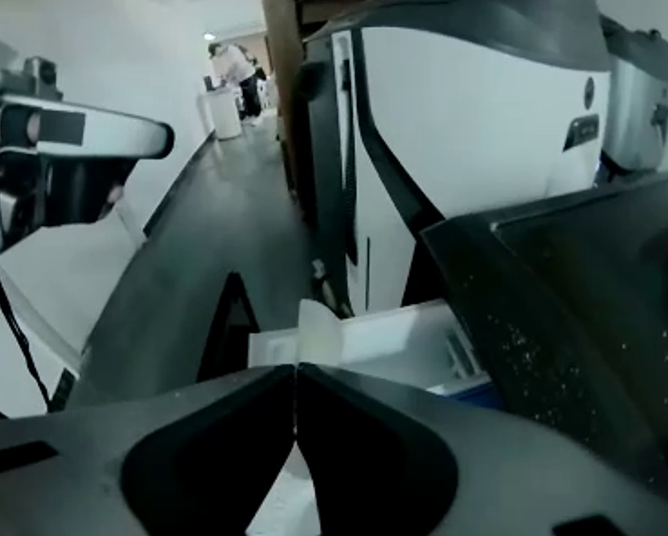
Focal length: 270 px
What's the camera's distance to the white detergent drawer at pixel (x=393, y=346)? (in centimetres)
Maybe 22.7 cm.
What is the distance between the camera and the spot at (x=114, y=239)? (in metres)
1.404 m or so.
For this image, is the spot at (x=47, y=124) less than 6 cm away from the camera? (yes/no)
No
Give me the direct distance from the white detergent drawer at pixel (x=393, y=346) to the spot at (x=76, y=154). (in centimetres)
About 26.0 cm apart.
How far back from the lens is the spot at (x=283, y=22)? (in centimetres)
The camera is 96.5 cm from the spot at (x=283, y=22).
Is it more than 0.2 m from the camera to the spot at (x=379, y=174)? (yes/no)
Yes
